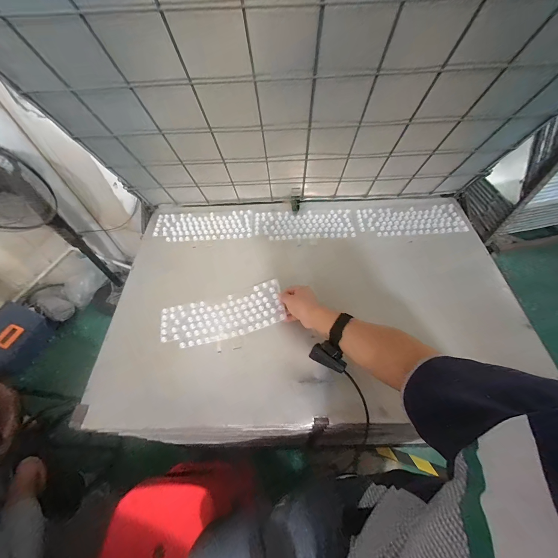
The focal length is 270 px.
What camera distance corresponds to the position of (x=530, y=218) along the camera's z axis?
4.025 feet

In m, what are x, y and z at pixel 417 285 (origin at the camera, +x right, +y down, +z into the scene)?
(0.356, 0.017, 0.686)

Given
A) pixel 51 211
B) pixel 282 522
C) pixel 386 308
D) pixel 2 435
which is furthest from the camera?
pixel 51 211

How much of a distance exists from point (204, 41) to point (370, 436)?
2.215 ft

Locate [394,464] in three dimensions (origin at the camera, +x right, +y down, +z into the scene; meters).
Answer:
(0.196, 0.315, 0.454)

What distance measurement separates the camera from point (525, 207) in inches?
45.83

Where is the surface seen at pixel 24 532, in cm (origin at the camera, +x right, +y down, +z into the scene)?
(-61.6, 61.3, 64.5)

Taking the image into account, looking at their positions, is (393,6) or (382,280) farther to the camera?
(382,280)

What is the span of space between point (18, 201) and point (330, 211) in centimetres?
118.5

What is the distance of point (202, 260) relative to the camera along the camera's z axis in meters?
0.750

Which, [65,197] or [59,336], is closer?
[65,197]

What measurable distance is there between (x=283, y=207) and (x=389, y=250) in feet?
1.110

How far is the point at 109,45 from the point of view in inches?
14.27

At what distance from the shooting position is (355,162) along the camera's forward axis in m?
0.642

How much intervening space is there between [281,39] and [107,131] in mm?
380

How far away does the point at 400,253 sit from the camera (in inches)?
28.52

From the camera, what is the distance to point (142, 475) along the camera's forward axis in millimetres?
1065

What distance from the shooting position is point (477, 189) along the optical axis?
4.259 feet

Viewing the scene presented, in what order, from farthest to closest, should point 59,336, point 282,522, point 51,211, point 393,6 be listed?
point 59,336 > point 51,211 > point 282,522 > point 393,6

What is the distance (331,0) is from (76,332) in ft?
5.903

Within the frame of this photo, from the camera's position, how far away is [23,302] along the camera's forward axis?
1.390m

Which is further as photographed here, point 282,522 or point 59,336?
point 59,336

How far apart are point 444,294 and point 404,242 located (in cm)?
17.4
